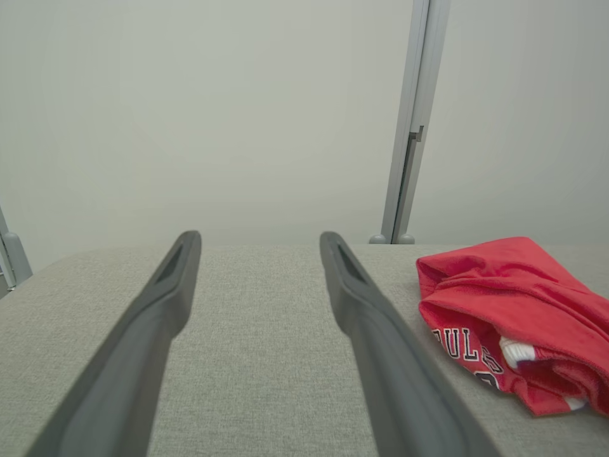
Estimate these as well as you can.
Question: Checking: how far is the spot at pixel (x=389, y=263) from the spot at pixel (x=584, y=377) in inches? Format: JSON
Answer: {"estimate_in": 9.0}

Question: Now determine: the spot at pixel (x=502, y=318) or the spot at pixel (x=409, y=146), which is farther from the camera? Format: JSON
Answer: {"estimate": "spot at pixel (x=409, y=146)"}

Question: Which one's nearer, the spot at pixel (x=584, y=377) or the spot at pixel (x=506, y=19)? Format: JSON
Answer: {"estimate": "spot at pixel (x=584, y=377)"}

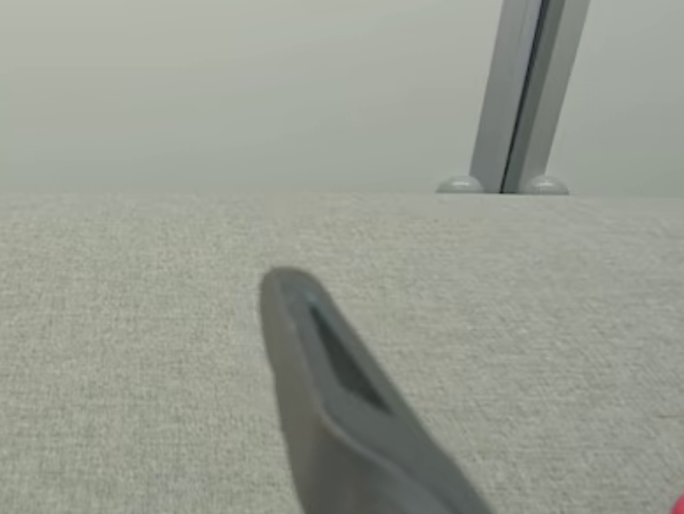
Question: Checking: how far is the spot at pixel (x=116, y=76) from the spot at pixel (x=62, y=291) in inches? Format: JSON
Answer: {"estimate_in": 15.2}

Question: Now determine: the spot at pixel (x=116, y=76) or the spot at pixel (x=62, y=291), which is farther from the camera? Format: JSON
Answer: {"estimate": "spot at pixel (x=116, y=76)"}

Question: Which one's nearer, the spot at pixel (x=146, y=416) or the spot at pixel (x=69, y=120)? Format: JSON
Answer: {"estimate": "spot at pixel (x=146, y=416)"}

